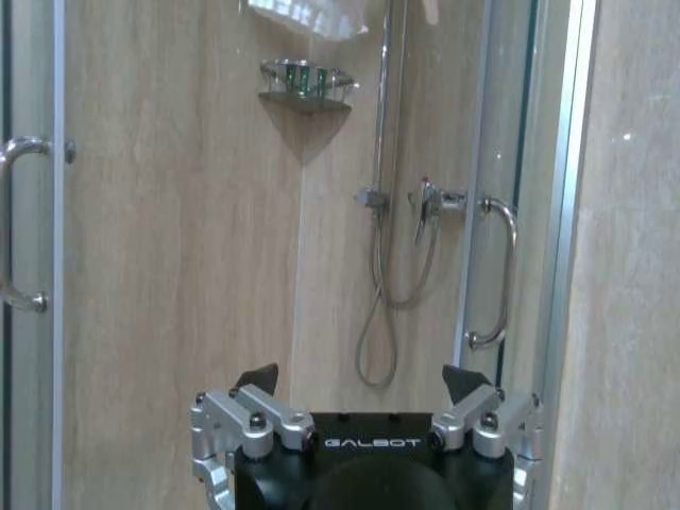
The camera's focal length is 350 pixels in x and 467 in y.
> Now determine: the point at (x=120, y=319) or the point at (x=329, y=349), which is farther from the camera? Reply in plain English.
Of the point at (x=120, y=319) and the point at (x=329, y=349), the one sitting further away is the point at (x=329, y=349).
> How much farther away does the point at (x=388, y=180) sit than the point at (x=582, y=245)? Reply in plain English.
The difference in camera distance, the point at (x=388, y=180) minus the point at (x=582, y=245), is 31.7 centimetres.
> Tell me the distance from the viewpoint to the point at (x=364, y=33). Reply in plain English.
From the viewpoint of this photo, the point at (x=364, y=33) is 110.0 centimetres away.
